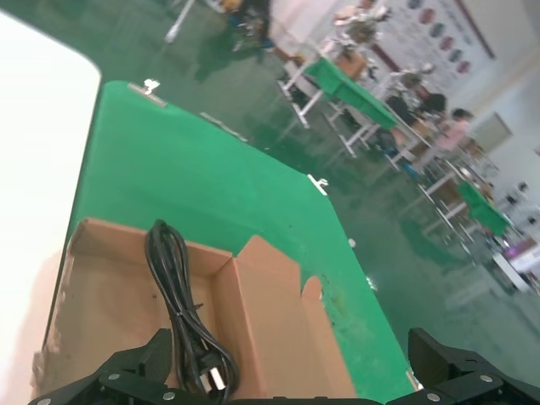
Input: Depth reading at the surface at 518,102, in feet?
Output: 16.8 feet
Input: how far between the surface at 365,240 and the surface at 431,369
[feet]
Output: 9.3 feet
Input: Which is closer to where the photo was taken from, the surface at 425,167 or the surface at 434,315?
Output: The surface at 434,315
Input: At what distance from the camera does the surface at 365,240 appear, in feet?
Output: 9.3 feet
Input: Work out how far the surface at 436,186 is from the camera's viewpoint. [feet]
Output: 15.8 feet
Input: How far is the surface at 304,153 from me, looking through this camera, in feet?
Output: 11.0 feet
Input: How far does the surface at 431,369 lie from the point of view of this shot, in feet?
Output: 0.4 feet
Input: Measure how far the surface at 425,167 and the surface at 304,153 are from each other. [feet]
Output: 8.8 feet
